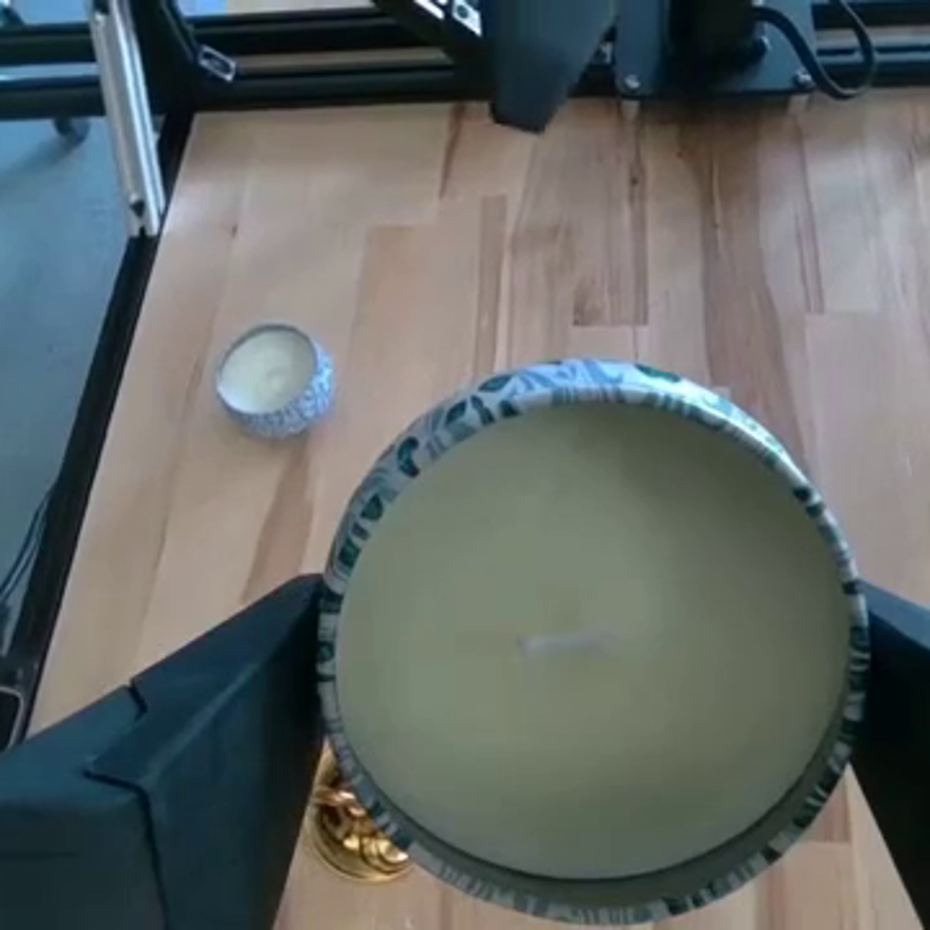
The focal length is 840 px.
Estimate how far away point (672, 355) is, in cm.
48.0
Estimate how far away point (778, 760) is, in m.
0.094
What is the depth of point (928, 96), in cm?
53.6
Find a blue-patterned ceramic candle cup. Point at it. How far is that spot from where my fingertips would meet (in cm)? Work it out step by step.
Where the fingertips would meet: pixel (593, 608), depth ≈ 10.9 cm
Blue-patterned ceramic candle cup: pixel (595, 621), depth ≈ 9.4 cm
Ahead = object depth − fingertip depth = 9.4 − 10.9 = -1.5 cm
Right of the fingertips ≈ -0.1 cm
Down from the fingertips ≈ -0.1 cm
Distance = √(ahead² + right² + down²) = √((-1.5)² + (-0.1)² + (-0.1)²) = 1.5 cm
